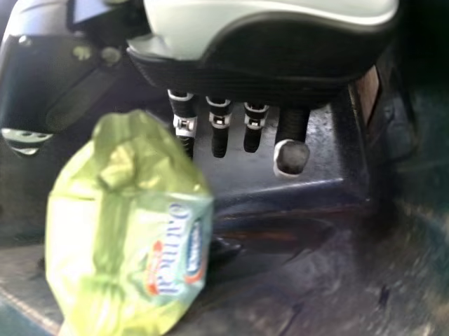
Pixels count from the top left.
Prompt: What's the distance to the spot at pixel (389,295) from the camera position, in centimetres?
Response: about 5.7 centimetres

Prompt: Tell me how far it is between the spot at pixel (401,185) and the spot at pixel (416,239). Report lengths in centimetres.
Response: about 3.5 centimetres

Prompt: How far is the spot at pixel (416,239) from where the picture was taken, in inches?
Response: about 3.1 inches

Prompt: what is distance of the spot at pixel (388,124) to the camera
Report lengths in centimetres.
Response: about 11.7 centimetres

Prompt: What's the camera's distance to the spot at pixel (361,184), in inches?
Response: about 9.6 inches

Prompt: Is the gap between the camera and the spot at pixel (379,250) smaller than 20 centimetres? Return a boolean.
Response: true

